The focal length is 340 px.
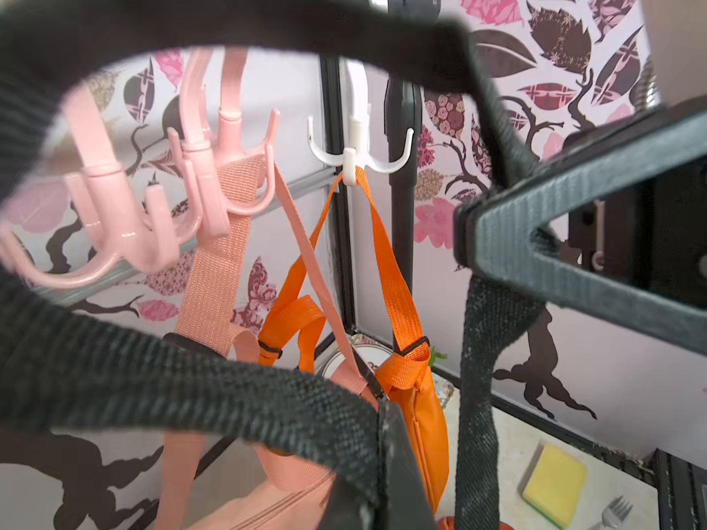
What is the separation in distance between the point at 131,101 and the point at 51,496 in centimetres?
54.0

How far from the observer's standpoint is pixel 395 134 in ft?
0.93

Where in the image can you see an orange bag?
(423, 403)

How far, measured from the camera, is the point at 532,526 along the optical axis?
574mm

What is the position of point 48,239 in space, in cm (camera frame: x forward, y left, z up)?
(43.8, 37.8, 3.2)

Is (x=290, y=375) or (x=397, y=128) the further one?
(x=397, y=128)

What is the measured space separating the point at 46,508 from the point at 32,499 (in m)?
0.03

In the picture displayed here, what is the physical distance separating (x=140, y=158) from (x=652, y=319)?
584 millimetres

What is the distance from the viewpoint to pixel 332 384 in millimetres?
81

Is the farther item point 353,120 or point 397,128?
point 397,128

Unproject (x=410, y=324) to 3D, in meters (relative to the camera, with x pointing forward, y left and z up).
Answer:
(0.314, -0.054, -0.050)

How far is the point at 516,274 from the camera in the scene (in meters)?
0.08

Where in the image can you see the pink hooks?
(119, 222)

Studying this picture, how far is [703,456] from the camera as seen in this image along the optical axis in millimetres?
614

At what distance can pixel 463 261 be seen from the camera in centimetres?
8.3

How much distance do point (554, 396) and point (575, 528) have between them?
24.0cm

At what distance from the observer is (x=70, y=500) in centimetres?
55.4

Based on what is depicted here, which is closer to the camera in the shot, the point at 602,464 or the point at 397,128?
the point at 397,128

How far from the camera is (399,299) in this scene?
0.30 metres
